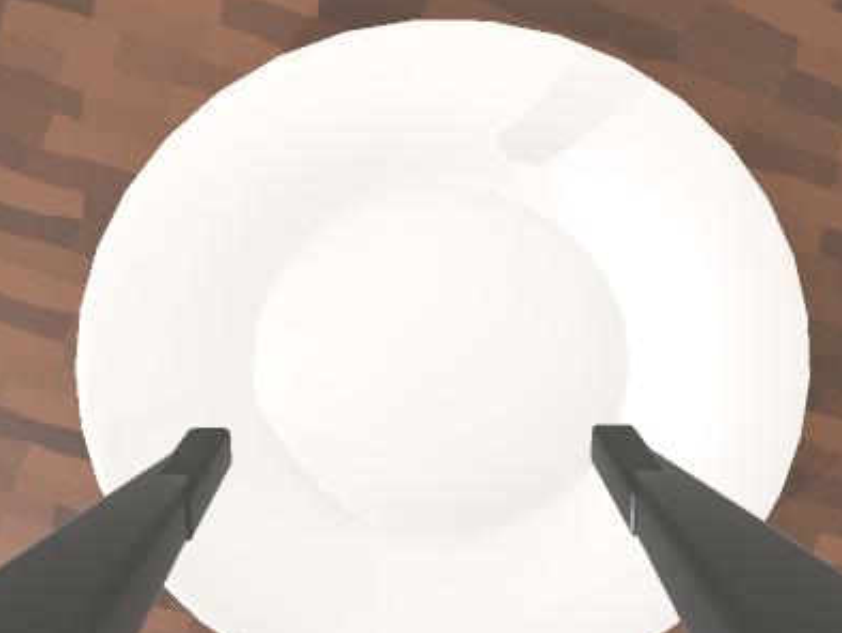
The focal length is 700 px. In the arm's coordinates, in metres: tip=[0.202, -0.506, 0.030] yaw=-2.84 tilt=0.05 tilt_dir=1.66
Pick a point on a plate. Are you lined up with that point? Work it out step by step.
Plate: pixel (441, 336)
Where the gripper would land: (413, 370)
Gap right in the image: about 0.008 m
Gap up in the image: about 0.010 m
Image right, in the arm's axes = (cos(yaw), sin(yaw)) = (cos(-2.84), sin(-2.84)) = (-0.955, -0.297)
Image up, in the arm's axes = (-sin(yaw), cos(yaw)) = (0.297, -0.955)
Move = gap right * image right + gap up * image up = 0.008 * (-0.955, -0.297) + 0.010 * (0.297, -0.955) = (-0.005, -0.012) m
Goal = tip + move = (0.202, -0.506) + (-0.005, -0.012) = (0.197, -0.518) m
Length of the move = sqrt((-0.005)^2 + (-0.012)^2) = 0.013 m
Lined up (within 0.02 m)? 0.013 < 0.02, so yes
